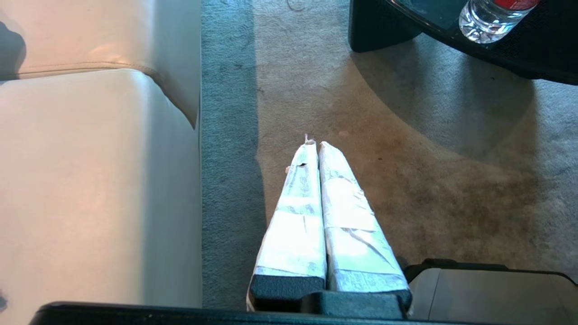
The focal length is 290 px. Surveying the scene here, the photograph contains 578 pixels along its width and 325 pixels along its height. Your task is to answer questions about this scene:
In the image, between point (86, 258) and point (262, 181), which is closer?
point (86, 258)

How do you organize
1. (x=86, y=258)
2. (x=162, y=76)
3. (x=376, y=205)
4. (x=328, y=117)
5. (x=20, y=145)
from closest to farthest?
(x=86, y=258)
(x=20, y=145)
(x=162, y=76)
(x=376, y=205)
(x=328, y=117)

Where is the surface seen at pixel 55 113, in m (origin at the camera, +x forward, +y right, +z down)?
(0.369, -0.298, -0.070)

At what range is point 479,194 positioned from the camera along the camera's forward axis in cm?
75.9

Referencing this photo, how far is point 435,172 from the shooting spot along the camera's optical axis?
2.543 ft

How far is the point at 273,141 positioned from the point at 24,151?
1.750 ft

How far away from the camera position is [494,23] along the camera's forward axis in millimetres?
341

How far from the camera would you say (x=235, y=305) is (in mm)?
698

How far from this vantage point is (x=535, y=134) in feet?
2.621

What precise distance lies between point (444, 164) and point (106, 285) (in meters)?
0.782

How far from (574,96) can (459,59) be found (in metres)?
0.332

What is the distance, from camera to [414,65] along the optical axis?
85.7 centimetres

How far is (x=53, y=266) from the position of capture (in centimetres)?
31.4

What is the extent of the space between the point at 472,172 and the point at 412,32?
1.404 feet

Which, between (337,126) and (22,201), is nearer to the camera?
(22,201)

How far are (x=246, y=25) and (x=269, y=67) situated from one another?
0.170 meters

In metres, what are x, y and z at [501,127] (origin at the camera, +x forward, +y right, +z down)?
(0.805, 0.589, -0.113)

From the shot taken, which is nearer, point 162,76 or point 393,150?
point 162,76

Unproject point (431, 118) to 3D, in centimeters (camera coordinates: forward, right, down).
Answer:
(81.5, 39.9, -13.9)

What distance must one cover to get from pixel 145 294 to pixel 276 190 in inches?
18.36

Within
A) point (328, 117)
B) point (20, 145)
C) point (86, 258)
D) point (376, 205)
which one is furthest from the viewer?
point (328, 117)

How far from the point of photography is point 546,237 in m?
0.729

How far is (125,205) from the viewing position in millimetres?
341
